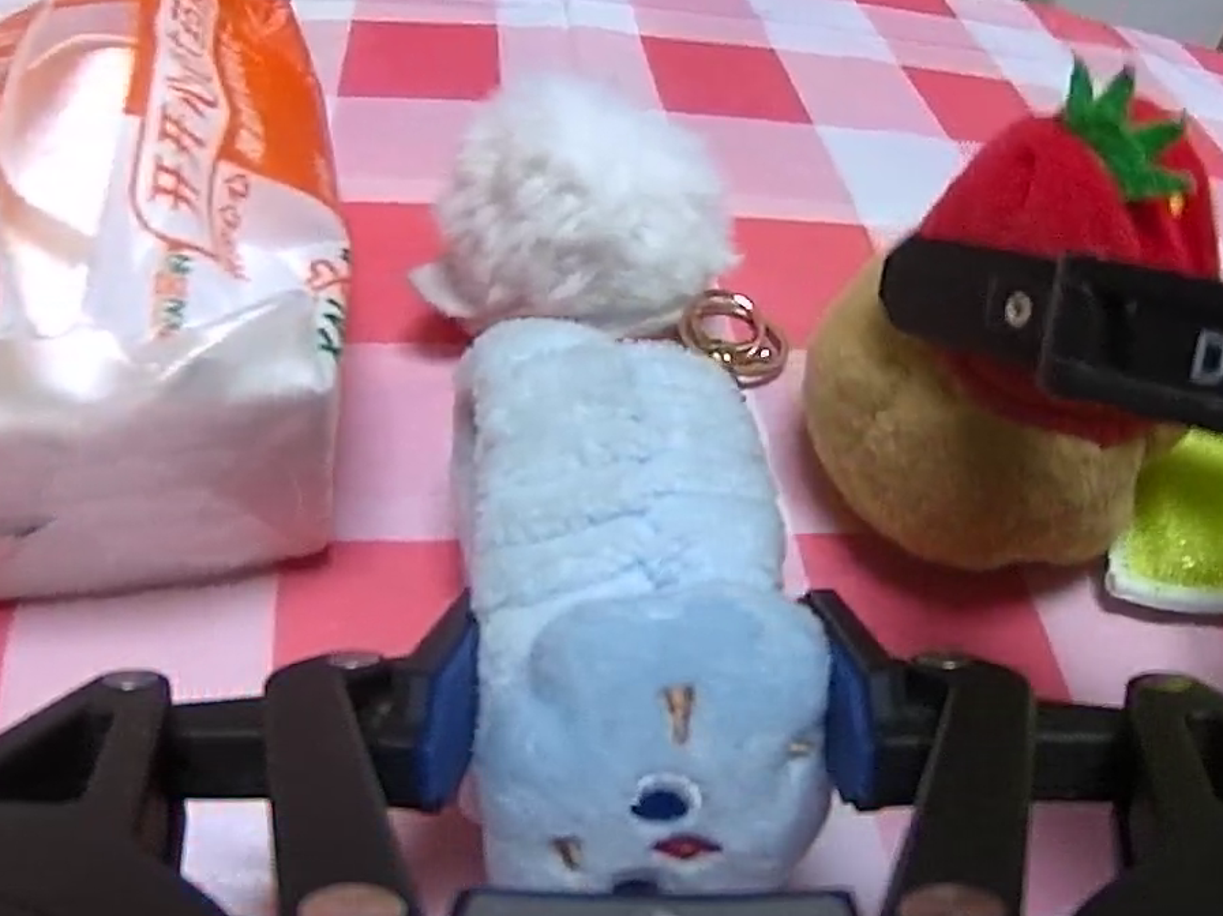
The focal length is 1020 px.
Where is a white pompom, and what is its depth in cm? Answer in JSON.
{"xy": [582, 199], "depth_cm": 19.7}
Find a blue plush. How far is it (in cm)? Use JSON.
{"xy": [627, 581], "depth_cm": 12.1}
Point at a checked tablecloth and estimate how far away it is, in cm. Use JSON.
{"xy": [934, 77], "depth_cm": 36.4}
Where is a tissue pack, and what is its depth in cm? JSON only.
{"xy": [96, 281], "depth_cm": 13.1}
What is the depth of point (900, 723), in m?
0.102
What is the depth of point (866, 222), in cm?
28.5
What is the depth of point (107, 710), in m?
0.083
